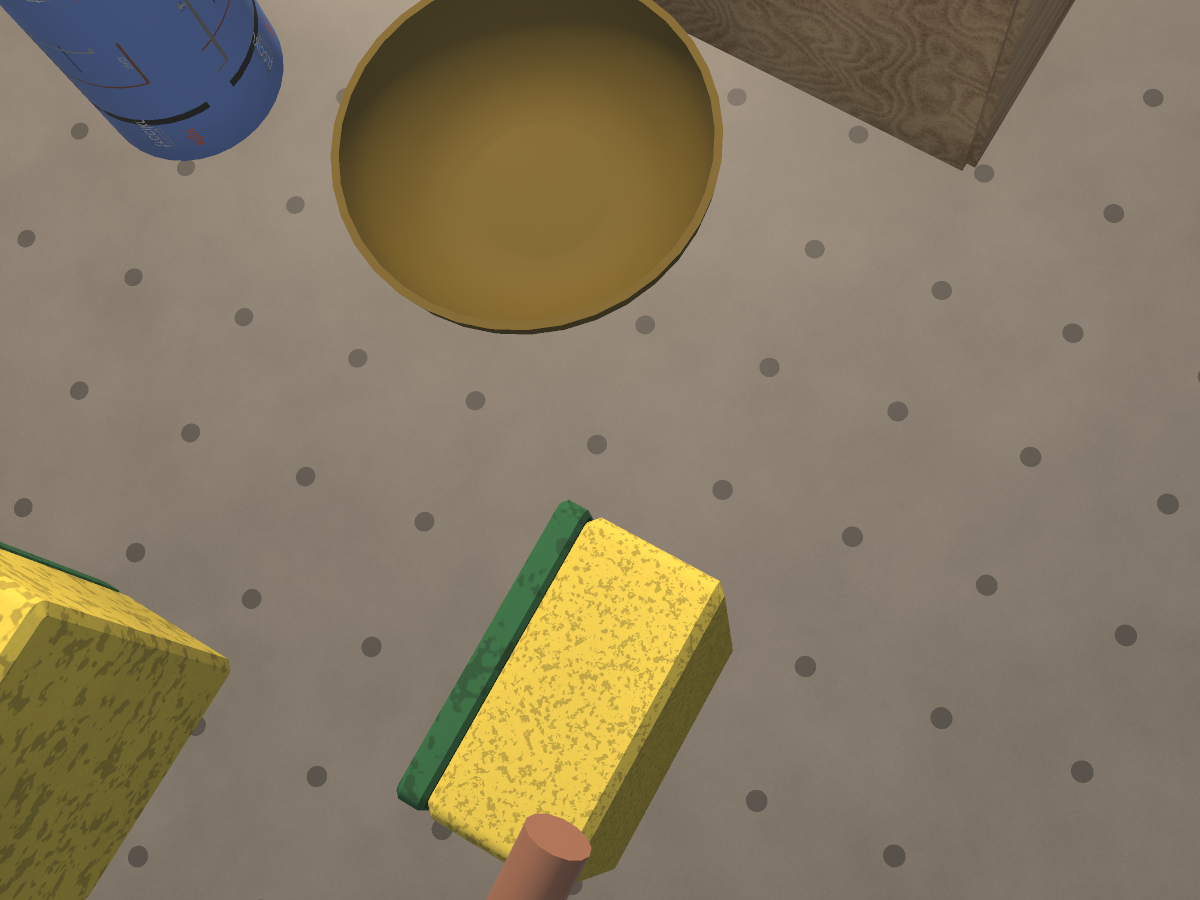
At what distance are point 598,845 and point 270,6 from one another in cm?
43.5

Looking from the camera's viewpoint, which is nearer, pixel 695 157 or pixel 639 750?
pixel 639 750

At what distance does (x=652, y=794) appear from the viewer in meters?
0.341

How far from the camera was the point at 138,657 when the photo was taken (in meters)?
0.301

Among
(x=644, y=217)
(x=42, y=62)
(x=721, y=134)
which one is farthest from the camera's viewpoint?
(x=42, y=62)

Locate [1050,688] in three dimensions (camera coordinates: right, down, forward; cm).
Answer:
(15.4, 8.2, 50.7)

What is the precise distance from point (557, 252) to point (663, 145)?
5.7 cm

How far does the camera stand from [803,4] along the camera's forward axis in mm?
509

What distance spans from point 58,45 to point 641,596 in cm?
34.2

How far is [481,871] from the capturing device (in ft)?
1.679

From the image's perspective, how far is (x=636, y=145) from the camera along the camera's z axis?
56.5cm

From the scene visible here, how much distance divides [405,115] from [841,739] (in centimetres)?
28.2

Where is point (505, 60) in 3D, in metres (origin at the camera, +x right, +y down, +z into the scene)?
(-0.036, -0.150, 0.570)

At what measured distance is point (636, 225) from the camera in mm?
557

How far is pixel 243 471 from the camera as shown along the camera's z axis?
556mm

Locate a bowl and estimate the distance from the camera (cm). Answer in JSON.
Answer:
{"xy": [527, 157], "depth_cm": 57.0}

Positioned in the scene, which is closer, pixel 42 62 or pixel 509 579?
pixel 509 579

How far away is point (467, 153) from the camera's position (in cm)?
57.3
